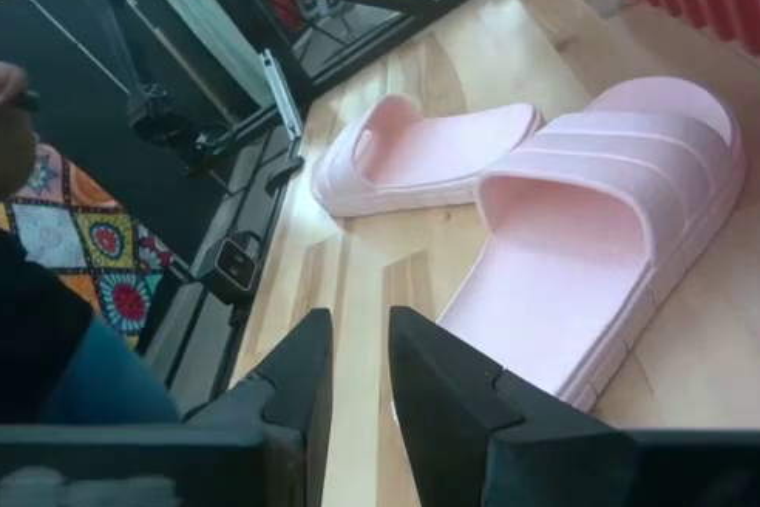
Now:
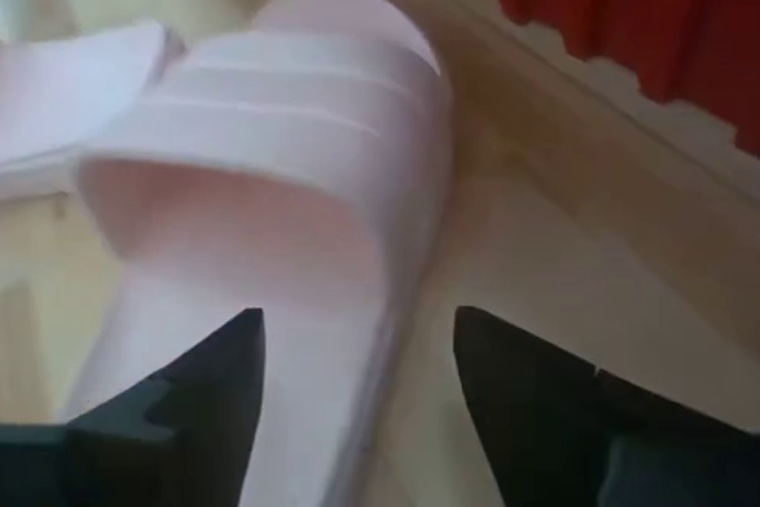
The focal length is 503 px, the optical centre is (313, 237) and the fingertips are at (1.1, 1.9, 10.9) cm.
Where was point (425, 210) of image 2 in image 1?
[691, 215]
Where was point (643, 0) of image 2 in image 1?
out of view
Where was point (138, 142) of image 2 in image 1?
[516, 167]
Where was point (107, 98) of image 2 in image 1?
[489, 150]
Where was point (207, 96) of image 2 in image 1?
[557, 147]
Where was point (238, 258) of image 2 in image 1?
[562, 237]
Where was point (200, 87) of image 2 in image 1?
[553, 142]
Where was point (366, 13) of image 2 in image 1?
[677, 97]
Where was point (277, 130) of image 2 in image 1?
[597, 165]
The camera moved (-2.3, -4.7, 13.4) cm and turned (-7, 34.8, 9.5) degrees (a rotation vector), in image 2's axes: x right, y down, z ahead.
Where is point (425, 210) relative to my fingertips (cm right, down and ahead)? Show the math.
In image 1: (691, 215)
Lens distortion: small
Without the rotation = (691, 215) rotated by (7, -34.8, -9.5) degrees = (324, 134)
Disparity in x = 324 - 425 = -101 px
Pixels from centre = 324 - 313 = 11 px
Depth = (focal length * move right - pixels from centre * move ahead) / disparity = (503 * (-2.3) - 11 * 13.4) / (-101) = (-1156.9 - 147.4) / (-101) = -1304.3 / (-101) = 12.9 cm
Right of the camera = (x - centre x) * depth / focal length = (425 - 313) * 12.9 / 503 = 2.9 cm
Down from the camera = (y - centre y) * depth / focal length = (210 - 237) * 12.9 / 503 = -0.7 cm
From the fingertips = (right, down, depth) - fingertips = (2.9, -0.7, 12.9) - (1.1, 1.9, 10.9) = (1.8, -2.6, 2.0) cm
Would the fingertips close on that exact spot? no
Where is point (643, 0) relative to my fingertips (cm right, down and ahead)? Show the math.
In image 1: out of view, so can't triangulate
Estimated depth: about 14.7 cm
Right of the camera: about 9.8 cm
Down from the camera: about -7.0 cm
From the fingertips = (right, down, depth) - fingertips = (9.8, -7.0, 14.7) - (1.1, 1.9, 10.9) = (8.7, -8.9, 3.8) cm
Would the fingertips close on that exact spot? no
